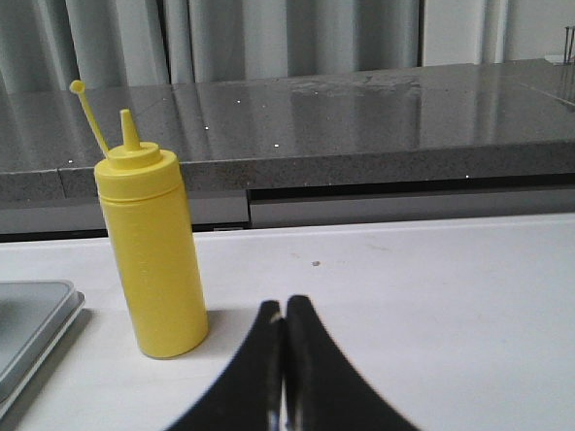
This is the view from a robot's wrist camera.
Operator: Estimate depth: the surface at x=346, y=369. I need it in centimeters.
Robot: It's 8.2 centimeters away.
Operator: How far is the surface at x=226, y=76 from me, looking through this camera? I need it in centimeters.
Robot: Close to 117.8 centimeters.
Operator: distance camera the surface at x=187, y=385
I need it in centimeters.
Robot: It's roughly 37.4 centimeters from the lens.
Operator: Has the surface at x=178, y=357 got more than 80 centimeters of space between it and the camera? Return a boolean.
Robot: False
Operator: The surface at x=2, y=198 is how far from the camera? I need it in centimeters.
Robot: The depth is 59.5 centimeters.
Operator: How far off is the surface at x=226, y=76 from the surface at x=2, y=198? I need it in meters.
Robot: approx 0.697 meters
